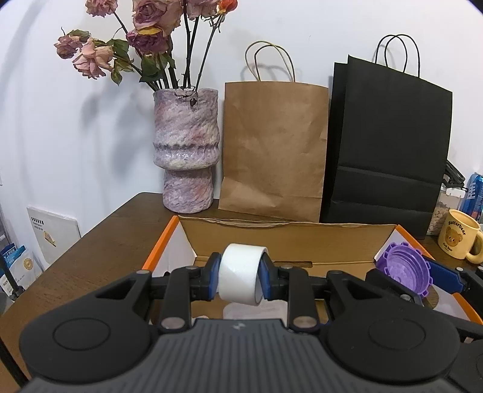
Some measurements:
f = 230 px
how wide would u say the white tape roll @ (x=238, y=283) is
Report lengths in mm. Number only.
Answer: 21
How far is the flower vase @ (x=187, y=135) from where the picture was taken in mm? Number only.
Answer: 372
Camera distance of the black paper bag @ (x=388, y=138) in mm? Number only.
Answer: 330
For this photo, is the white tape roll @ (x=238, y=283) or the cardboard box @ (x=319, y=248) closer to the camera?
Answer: white tape roll
